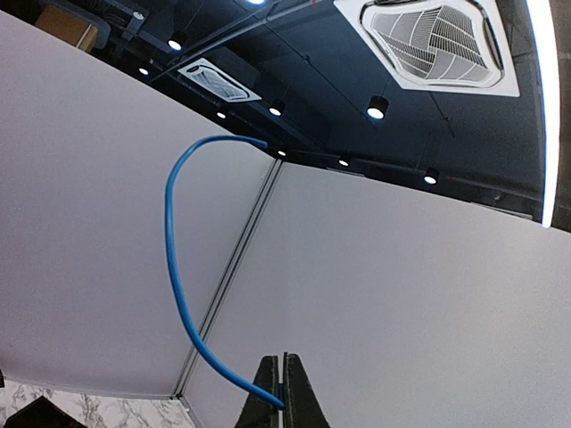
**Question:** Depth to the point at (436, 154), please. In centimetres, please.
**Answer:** 347.2

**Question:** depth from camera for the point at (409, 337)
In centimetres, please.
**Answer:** 55.3

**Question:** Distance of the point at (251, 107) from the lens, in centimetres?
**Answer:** 434.2

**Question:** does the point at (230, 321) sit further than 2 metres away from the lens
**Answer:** no

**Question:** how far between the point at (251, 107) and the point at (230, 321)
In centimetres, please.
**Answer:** 388.5

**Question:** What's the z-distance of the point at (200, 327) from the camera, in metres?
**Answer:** 1.019

